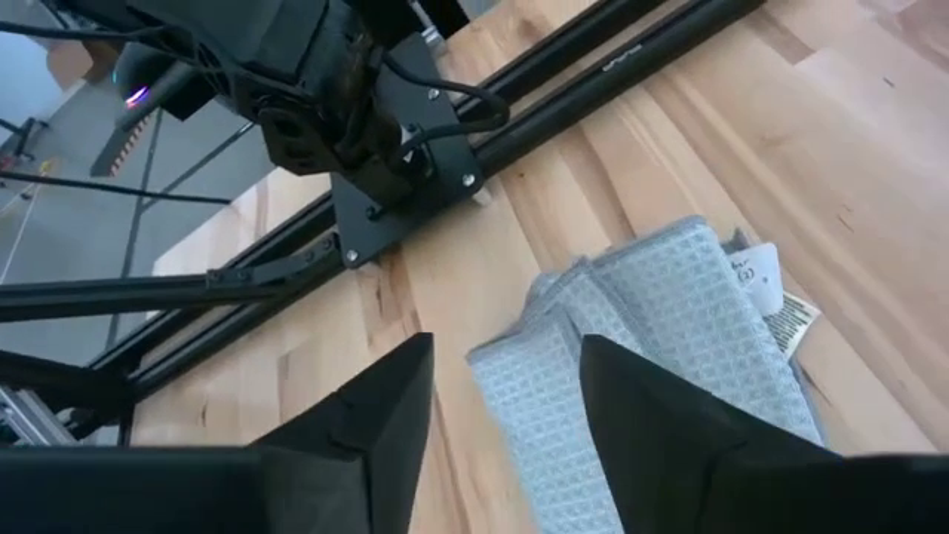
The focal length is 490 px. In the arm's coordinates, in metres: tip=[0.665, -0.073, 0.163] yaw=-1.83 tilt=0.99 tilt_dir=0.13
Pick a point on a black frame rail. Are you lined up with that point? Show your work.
Black frame rail: pixel (291, 260)
Going straight down, the gripper lands at: (663, 456)
Gap right in the image ≈ -0.252 m
Gap up in the image ≈ 0.166 m
Image right, in the arm's axes = (cos(yaw), sin(yaw)) = (cos(-1.83), sin(-1.83)) = (-0.256, -0.967)
Image up, in the arm's axes = (-sin(yaw), cos(yaw)) = (0.967, -0.256)
Move = gap right × image right + gap up × image up = -0.252 × (-0.256, -0.967) + 0.166 × (0.967, -0.256) = (0.225, 0.201) m
New position = tip + move = (0.665, -0.073) + (0.225, 0.201) = (0.890, 0.128) m
Length of the move = √(0.225² + 0.201²) = 0.302 m
Lined up (within 0.02 m)? 0.302 ≥ 0.02, so no
